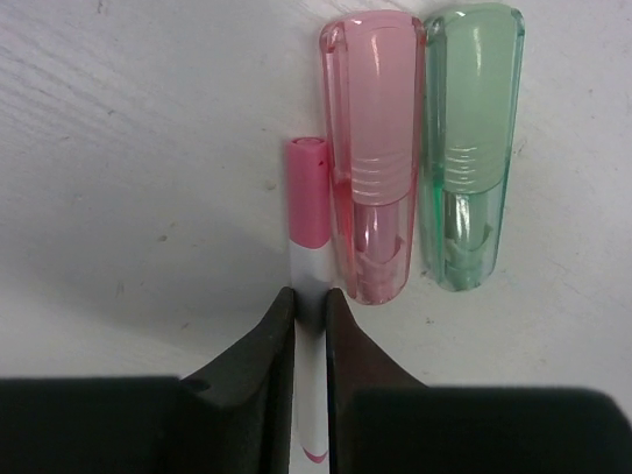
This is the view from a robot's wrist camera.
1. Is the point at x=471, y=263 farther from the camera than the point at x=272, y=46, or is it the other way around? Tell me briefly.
The point at x=471, y=263 is more distant.
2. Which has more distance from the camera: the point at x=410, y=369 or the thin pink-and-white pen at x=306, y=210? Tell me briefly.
The point at x=410, y=369 is further.
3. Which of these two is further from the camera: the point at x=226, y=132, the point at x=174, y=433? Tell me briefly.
I think the point at x=226, y=132.
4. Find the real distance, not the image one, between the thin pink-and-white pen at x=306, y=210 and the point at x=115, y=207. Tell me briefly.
About 5.4 cm apart.
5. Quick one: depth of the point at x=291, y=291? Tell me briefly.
Roughly 14.3 cm.
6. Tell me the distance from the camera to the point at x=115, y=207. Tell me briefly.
Its depth is about 13.0 cm.
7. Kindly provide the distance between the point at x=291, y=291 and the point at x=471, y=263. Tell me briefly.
That's roughly 5.9 cm.
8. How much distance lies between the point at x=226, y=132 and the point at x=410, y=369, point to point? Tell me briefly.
About 10.8 cm.
